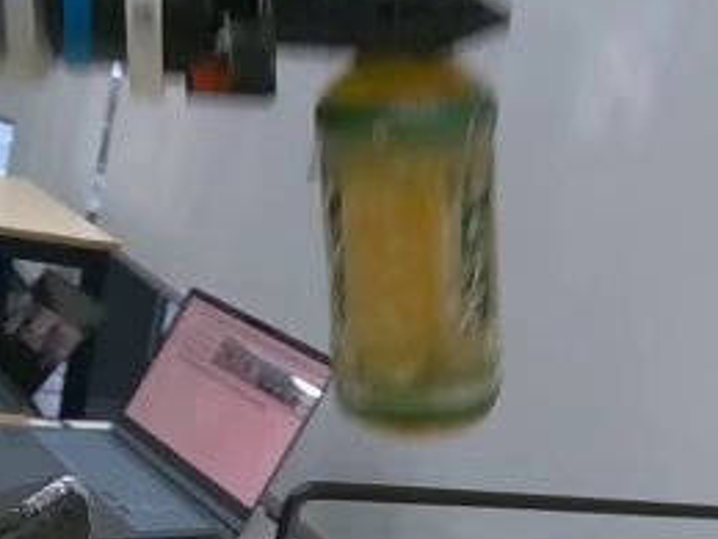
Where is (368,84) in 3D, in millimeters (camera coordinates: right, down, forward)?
(3, -52, 322)

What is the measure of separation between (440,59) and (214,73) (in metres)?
0.066

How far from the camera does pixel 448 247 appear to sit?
329 millimetres

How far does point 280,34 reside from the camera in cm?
31.9

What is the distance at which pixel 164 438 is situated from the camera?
112.4 cm

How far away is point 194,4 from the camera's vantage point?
0.317m

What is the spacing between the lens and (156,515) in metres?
1.009

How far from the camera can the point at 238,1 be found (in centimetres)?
31.5

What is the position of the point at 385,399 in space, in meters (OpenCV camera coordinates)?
(0.008, 0.041, 0.339)

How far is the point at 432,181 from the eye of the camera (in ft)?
1.057

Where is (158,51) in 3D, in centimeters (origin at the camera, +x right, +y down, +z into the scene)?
(-5.7, -6.1, 32.0)

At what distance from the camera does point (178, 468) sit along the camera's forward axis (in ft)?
3.591

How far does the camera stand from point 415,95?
0.319m
